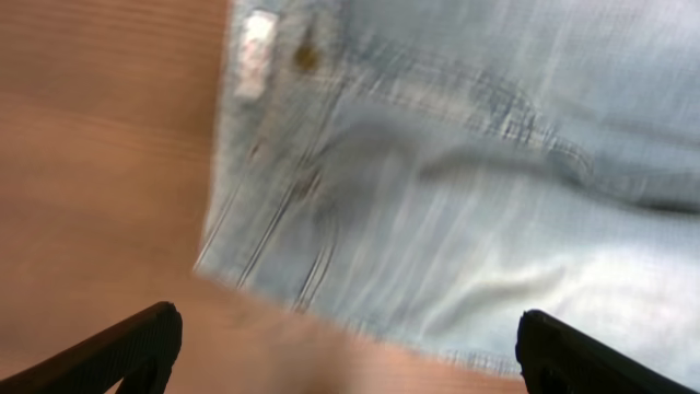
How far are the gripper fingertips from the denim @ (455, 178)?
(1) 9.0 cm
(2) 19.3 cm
2
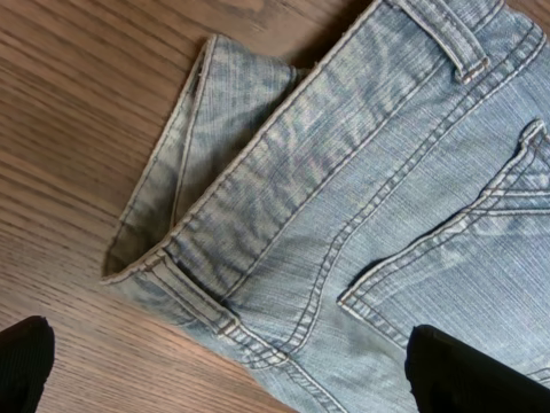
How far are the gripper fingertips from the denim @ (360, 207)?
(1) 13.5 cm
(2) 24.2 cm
1
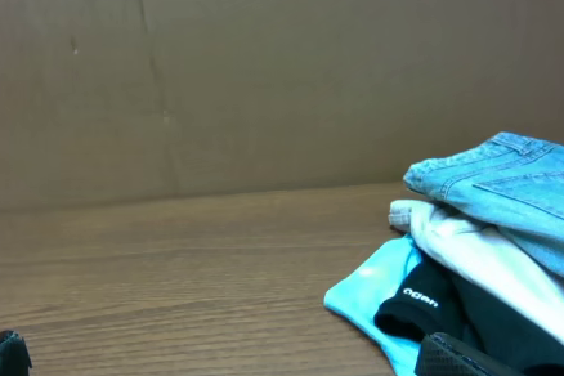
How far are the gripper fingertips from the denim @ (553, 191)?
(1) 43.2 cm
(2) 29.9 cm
1
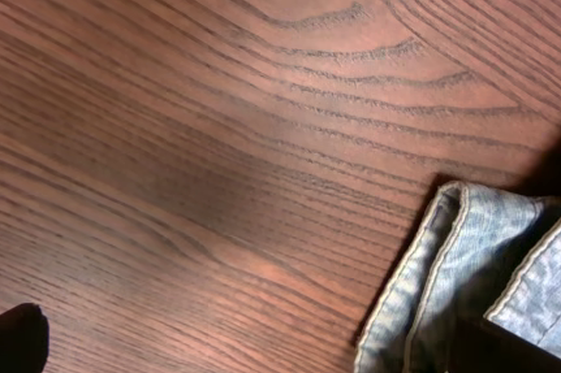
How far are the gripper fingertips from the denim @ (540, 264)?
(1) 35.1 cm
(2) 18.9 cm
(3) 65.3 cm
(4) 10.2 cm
2
